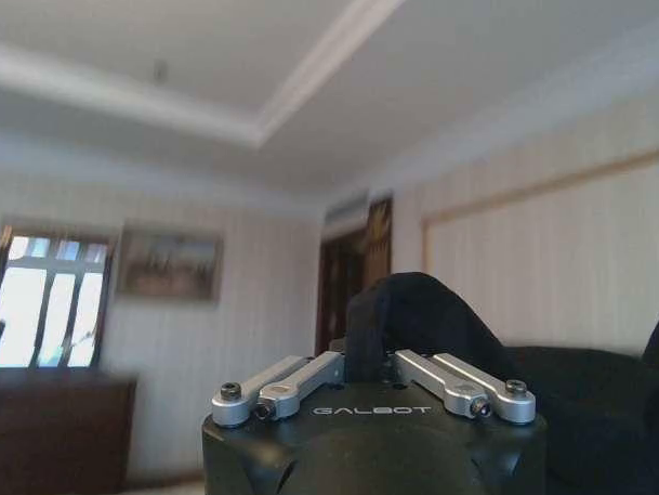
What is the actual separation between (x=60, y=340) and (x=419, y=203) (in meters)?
2.72

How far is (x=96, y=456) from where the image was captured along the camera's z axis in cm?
268.4

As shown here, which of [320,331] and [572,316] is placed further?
[320,331]

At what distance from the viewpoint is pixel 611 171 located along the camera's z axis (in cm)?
181.2

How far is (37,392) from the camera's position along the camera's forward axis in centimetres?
258.3

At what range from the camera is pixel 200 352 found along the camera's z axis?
3.53 metres

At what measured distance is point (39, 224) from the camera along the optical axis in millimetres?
3072

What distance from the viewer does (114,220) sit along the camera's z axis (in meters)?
3.35

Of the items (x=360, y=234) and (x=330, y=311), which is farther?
(x=330, y=311)

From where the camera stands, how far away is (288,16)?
1.92m

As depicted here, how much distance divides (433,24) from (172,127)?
1795 mm

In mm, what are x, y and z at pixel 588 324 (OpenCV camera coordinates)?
(1121, 333, 1816)

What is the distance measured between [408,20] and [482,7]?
28.8 cm

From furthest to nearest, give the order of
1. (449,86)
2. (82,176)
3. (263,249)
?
(263,249) → (82,176) → (449,86)

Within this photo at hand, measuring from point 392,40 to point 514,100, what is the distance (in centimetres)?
83.4

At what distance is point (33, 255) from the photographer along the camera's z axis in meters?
3.02

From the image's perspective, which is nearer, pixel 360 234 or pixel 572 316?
pixel 572 316

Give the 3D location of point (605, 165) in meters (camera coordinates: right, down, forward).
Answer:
(1.212, -0.362, 1.839)

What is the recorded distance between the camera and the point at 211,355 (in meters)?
3.56

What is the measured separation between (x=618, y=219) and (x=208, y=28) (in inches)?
79.96

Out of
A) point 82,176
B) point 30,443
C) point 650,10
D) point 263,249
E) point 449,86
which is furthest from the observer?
point 263,249

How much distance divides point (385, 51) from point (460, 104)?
0.65 metres

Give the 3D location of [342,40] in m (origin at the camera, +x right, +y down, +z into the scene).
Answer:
(0.060, -0.958, 1.965)
